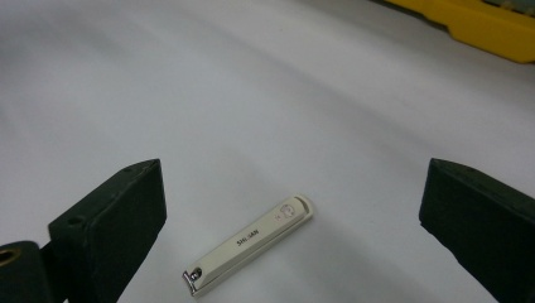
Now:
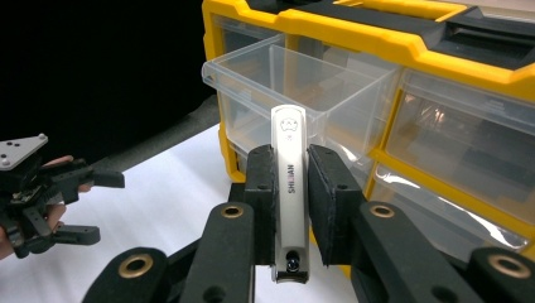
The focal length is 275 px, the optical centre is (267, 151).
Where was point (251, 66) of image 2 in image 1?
out of view
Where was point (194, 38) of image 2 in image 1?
out of view
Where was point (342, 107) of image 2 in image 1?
out of view
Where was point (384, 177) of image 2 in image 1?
out of view
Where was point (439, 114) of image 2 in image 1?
out of view
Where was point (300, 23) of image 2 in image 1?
out of view
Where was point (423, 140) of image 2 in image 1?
out of view
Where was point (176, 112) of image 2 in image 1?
out of view
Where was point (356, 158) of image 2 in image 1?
out of view
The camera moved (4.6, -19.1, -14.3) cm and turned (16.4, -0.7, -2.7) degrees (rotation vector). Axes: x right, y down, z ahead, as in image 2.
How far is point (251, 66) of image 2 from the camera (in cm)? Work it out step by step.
In image 1: out of view, so can't triangulate
Depth ≈ 26.0 cm
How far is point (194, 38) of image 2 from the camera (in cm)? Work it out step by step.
In image 1: out of view, so can't triangulate
Depth ≈ 149.5 cm
